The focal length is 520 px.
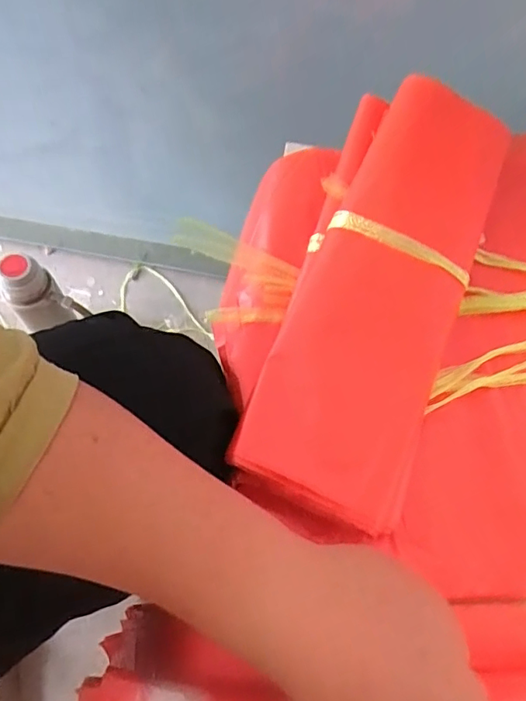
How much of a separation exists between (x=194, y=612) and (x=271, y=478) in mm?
106

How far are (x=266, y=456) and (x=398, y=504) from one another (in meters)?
0.094

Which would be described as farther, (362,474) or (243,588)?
(362,474)

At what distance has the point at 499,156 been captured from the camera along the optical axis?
0.451 meters

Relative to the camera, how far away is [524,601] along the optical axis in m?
0.338

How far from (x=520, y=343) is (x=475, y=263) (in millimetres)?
73

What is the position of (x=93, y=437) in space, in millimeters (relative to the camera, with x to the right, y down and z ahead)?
(-80, 41, 244)

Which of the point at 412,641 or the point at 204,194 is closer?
the point at 412,641

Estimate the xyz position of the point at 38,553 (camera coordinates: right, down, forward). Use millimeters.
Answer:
(-105, 95, 241)

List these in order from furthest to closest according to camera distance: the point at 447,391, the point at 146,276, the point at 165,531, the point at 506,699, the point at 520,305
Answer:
the point at 146,276
the point at 520,305
the point at 447,391
the point at 506,699
the point at 165,531

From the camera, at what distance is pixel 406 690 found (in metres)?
0.237

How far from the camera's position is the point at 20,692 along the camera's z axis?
0.681 metres

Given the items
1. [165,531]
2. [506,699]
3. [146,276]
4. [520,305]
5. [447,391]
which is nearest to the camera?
[165,531]

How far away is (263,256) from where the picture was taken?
1.374 feet

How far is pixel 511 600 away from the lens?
1.111 ft

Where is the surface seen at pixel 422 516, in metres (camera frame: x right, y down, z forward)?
(0.111, 0.115, 0.358)

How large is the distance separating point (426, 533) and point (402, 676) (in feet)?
0.418

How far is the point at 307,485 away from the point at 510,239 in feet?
0.931

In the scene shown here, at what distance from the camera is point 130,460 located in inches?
9.75

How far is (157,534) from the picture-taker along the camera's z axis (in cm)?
22.9

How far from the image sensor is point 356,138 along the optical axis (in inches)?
17.81

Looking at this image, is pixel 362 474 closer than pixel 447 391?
Yes

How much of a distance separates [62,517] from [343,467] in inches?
6.82
